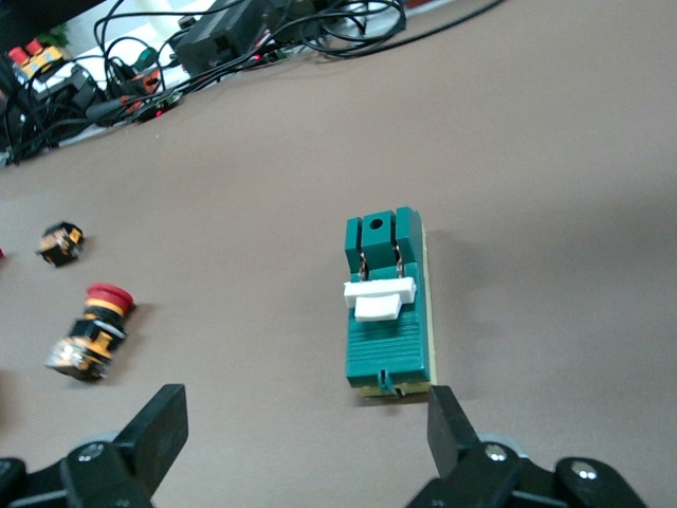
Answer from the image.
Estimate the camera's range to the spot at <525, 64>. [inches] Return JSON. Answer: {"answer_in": 15.0}
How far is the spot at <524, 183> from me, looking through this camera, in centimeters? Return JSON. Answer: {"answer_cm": 29.2}
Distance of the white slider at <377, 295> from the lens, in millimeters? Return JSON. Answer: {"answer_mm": 221}
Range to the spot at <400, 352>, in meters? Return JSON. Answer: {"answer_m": 0.212}
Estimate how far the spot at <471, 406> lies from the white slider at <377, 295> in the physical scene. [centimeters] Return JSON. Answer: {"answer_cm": 7.5}
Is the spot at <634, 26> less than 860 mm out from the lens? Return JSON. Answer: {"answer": true}
